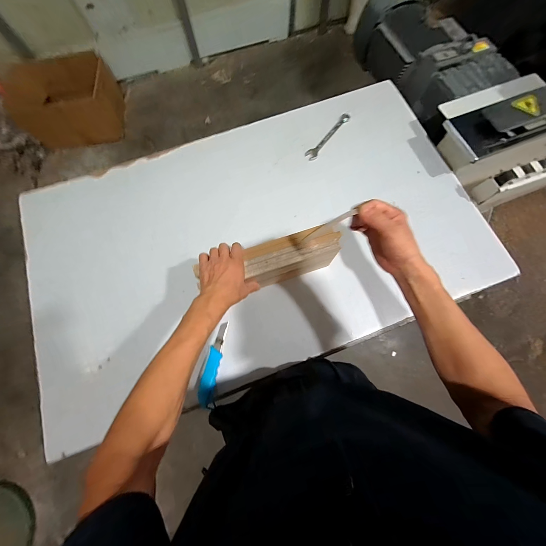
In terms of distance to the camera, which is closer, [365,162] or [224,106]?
[365,162]

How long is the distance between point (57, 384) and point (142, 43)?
2.626m

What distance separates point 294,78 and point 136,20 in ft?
4.307

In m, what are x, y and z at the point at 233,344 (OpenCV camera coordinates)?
(-0.095, 0.170, 0.566)

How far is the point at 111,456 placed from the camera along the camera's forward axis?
0.878 ft

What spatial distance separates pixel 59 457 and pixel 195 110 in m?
2.217

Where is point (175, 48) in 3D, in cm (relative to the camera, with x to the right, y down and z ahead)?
(-84.4, -193.5, 204.0)

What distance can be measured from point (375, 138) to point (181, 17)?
224.0cm

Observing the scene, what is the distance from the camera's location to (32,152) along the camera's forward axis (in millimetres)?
1781

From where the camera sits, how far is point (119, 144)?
1.884 metres

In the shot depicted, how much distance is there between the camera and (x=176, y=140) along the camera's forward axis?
1.998 m

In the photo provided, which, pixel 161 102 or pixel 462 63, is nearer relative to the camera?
pixel 462 63

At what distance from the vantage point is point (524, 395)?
311 mm

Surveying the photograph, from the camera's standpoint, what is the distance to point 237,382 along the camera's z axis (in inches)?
21.39

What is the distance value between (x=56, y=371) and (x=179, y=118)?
2.052 metres

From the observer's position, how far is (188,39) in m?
1.986

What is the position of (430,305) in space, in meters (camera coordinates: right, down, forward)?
(0.237, 0.049, 0.357)

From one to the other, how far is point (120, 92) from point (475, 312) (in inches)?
127.14

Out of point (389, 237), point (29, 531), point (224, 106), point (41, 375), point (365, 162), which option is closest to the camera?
point (389, 237)

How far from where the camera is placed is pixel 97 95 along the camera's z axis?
5.525ft

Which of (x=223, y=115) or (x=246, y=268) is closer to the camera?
(x=246, y=268)

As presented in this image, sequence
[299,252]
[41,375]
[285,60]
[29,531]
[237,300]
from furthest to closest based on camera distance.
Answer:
[285,60] > [29,531] > [41,375] > [299,252] > [237,300]

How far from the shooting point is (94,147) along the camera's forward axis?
182.9 cm
